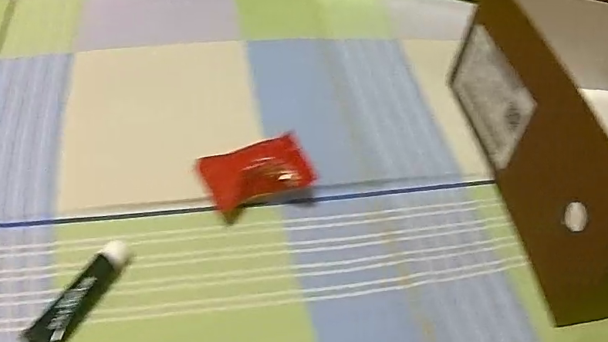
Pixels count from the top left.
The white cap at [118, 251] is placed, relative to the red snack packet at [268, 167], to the left in this shot.
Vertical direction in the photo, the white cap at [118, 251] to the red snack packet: up.
